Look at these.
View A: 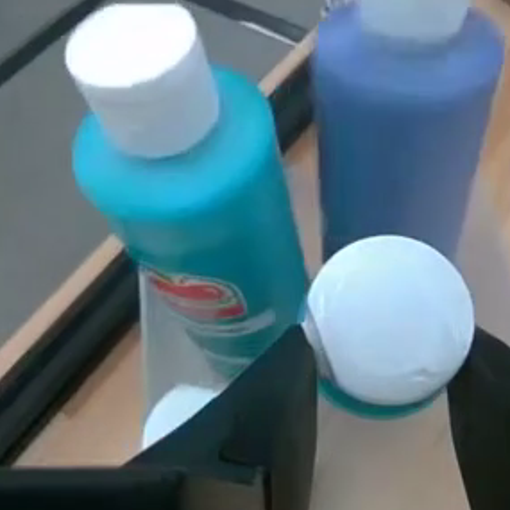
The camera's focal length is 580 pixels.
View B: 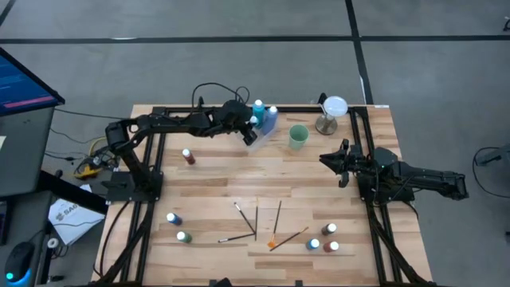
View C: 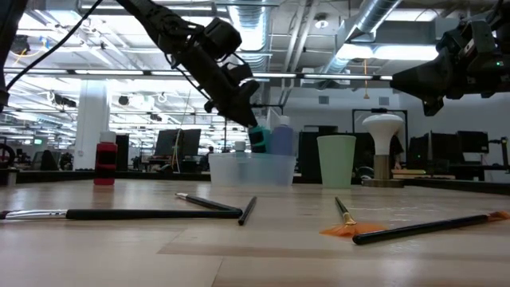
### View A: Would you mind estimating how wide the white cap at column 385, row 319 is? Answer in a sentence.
Measured across, the white cap at column 385, row 319 comes to 2.6 cm.

